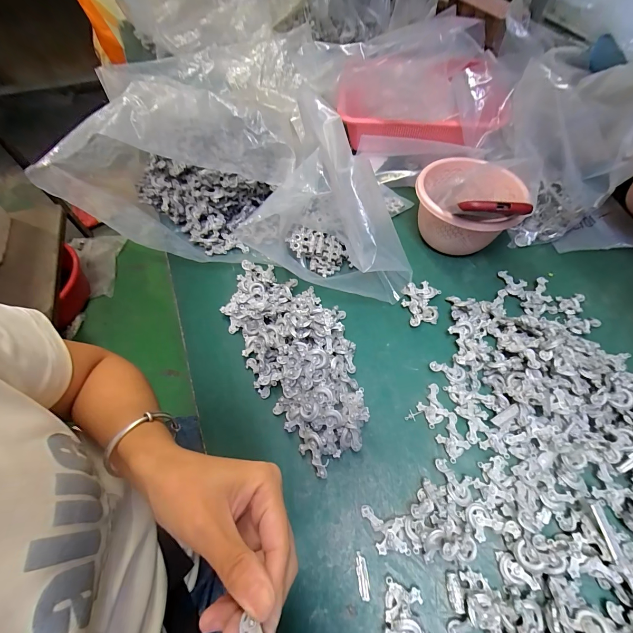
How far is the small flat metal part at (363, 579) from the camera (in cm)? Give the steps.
Edge pixels: (358, 551), (366, 602)
True size ≈ 4.5 cm
Apparent size = √((366 − 358)² + (602 − 551)²) = 52 px
Focal length ≈ 300 px
Distance from the camera = focal length × true size ÷ apparent size = 300 × 4.5 ÷ 52 = 26.0 cm
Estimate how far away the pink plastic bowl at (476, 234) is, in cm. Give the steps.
Edge pixels: (418, 206), (532, 206)
True size ≈ 17.1 cm
Apparent size = 532 − 418 = 114 px
Distance from the camera = focal length × true size ÷ apparent size = 300 × 17.1 ÷ 114 = 45.0 cm
